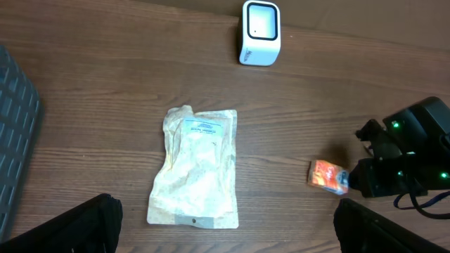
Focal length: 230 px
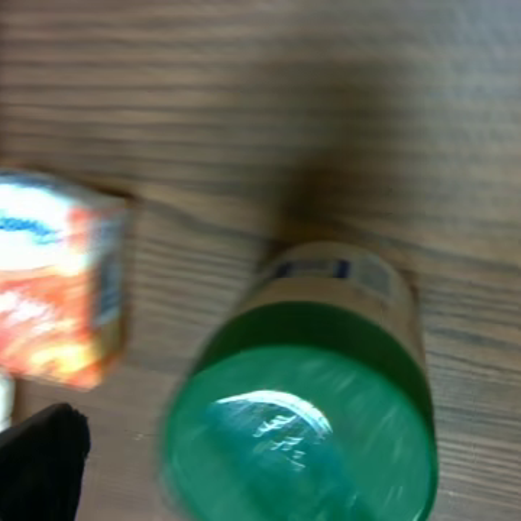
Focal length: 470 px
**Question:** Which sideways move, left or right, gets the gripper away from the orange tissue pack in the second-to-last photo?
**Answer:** left

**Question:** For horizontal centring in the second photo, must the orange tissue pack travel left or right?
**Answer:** right

